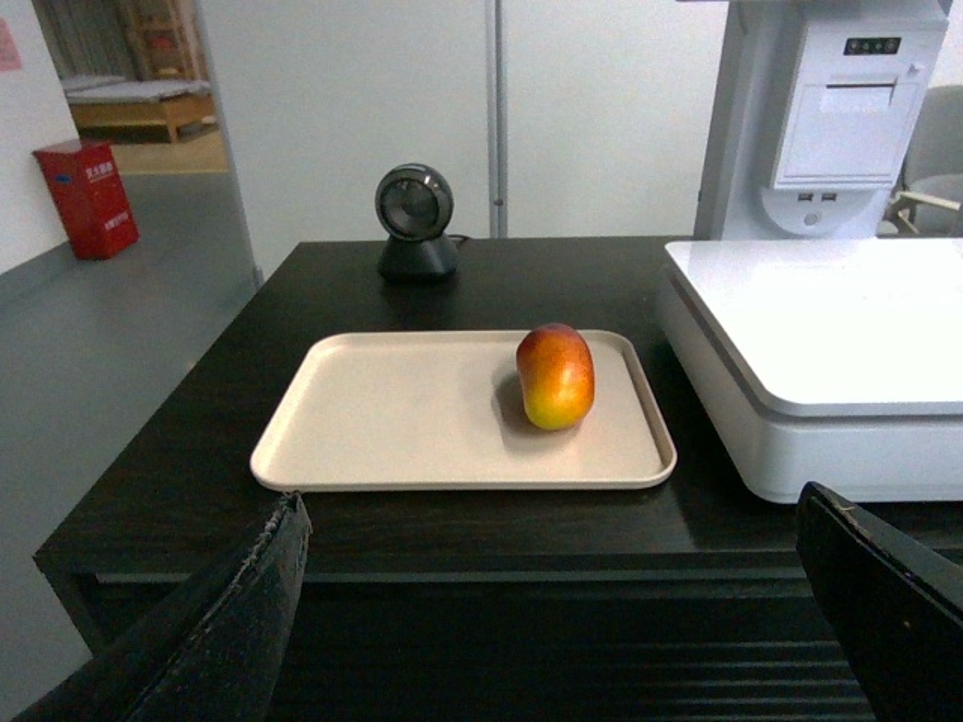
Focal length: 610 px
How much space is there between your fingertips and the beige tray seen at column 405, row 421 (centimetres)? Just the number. 39.0
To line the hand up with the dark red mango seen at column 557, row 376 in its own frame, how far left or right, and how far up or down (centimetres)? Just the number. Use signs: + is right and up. (3.9, -15.8)
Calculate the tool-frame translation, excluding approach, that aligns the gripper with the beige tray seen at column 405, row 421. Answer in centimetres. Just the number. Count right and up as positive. (-7.8, -20.9)
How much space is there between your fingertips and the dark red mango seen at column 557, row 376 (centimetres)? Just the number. 34.6
